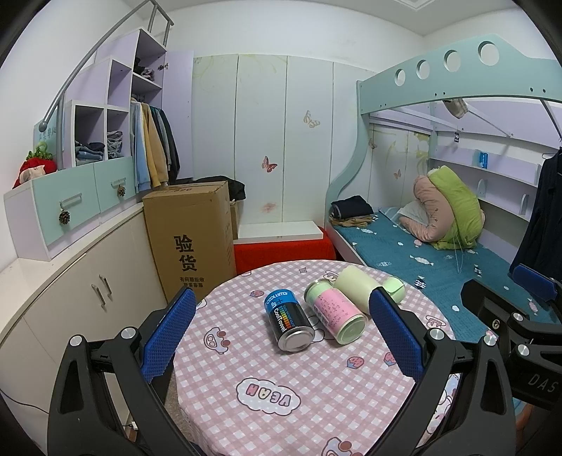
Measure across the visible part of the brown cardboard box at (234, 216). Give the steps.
True span ≈ 27.3 cm
Edge pixels: (234, 201), (236, 239)
Span in pixels = √((236 − 234)² + (239 − 201)²) = 38 px
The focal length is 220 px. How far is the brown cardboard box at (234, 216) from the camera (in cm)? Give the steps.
Depth = focal length × true span ÷ span in pixels = 220 × 27.3 ÷ 38 = 158.1 cm
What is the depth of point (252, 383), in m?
0.272
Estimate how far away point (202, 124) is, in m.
1.509
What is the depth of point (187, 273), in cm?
115.6
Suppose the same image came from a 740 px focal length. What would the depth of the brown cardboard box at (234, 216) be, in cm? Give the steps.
Depth = focal length × true span ÷ span in pixels = 740 × 27.3 ÷ 38 = 531.6 cm
